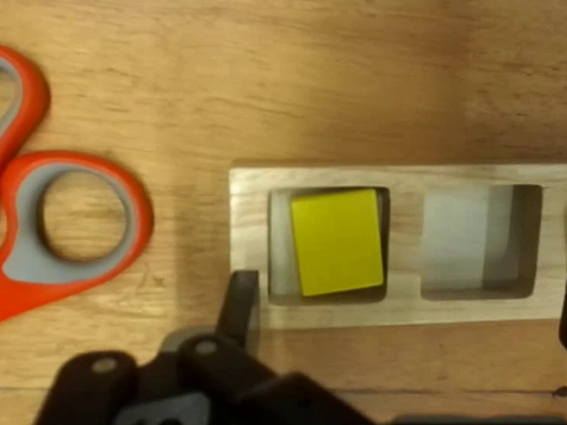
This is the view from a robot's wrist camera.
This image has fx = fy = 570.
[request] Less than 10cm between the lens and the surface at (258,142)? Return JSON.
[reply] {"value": false}
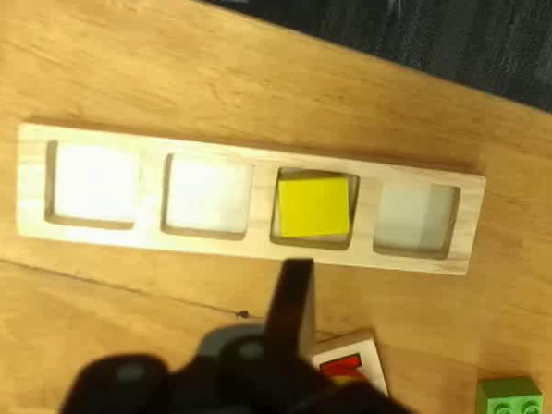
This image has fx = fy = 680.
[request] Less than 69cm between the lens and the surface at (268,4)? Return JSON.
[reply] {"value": false}
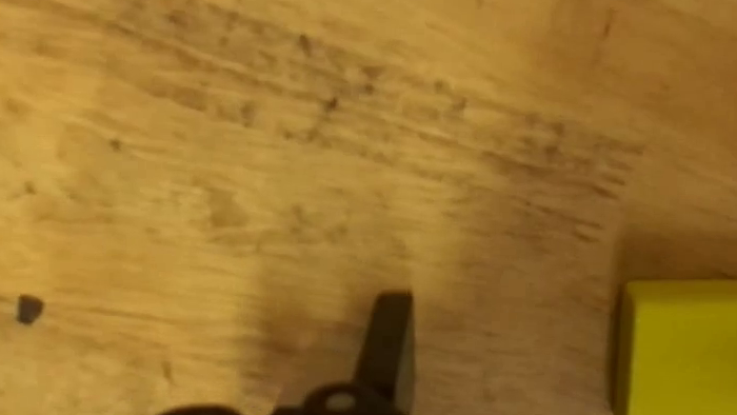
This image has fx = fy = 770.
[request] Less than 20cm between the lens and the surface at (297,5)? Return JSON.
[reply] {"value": true}
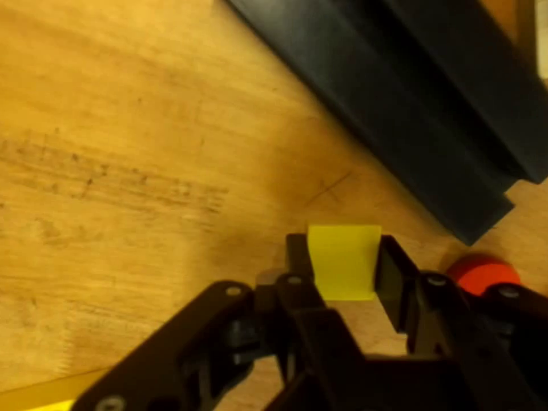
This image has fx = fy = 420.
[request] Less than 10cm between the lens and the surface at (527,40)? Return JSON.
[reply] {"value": false}
